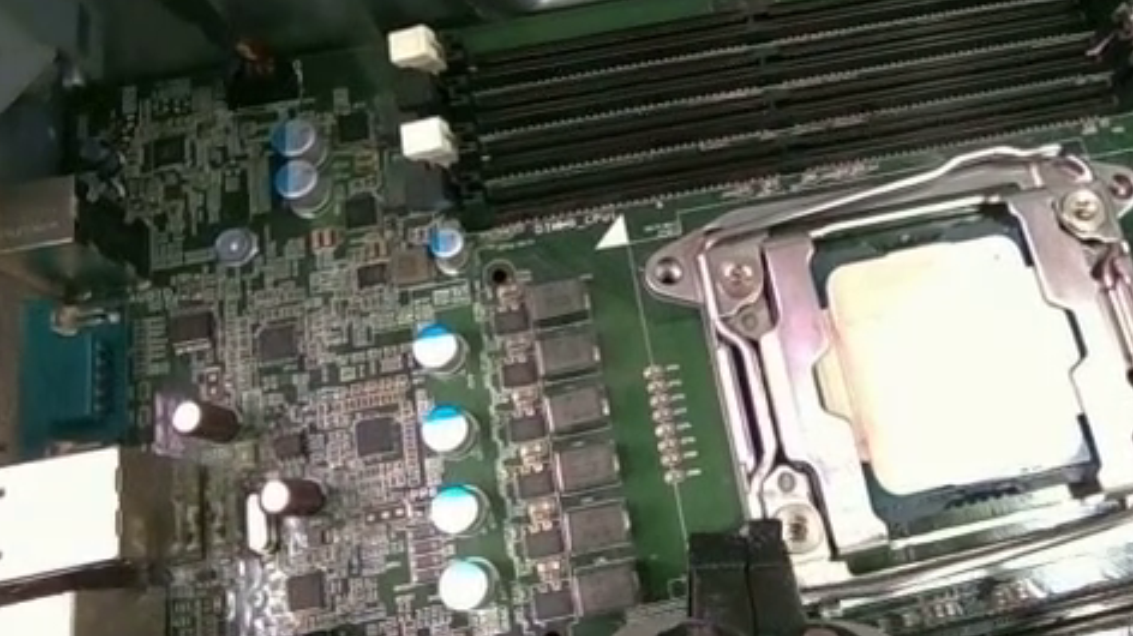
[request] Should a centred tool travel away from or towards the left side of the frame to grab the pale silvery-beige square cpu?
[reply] away from
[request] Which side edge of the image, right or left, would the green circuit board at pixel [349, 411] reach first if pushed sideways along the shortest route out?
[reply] left
